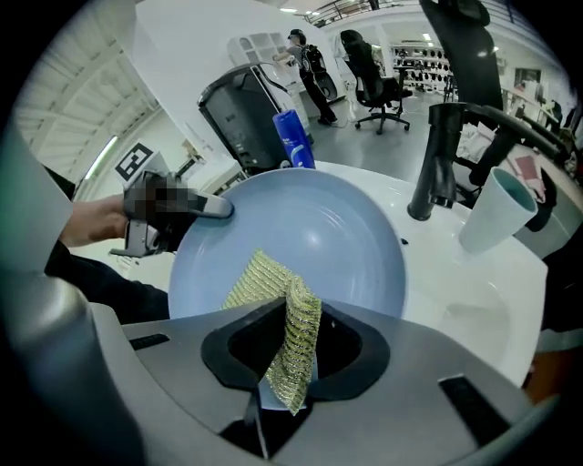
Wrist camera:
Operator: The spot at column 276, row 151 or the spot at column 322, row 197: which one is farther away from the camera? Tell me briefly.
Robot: Looks like the spot at column 276, row 151.
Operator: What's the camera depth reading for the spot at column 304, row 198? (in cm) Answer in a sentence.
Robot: The spot at column 304, row 198 sits about 16.7cm away.
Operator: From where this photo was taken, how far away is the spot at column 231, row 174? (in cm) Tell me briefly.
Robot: 65.8cm from the camera.
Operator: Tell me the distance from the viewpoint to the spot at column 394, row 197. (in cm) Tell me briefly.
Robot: Somewhere near 23.8cm.
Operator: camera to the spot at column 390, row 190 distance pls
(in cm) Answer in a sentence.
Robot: It's 24.8cm away.
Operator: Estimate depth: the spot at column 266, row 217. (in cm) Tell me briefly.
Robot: Depth: 17.8cm.
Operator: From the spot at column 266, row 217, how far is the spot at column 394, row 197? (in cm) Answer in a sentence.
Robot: That's roughly 24.7cm.
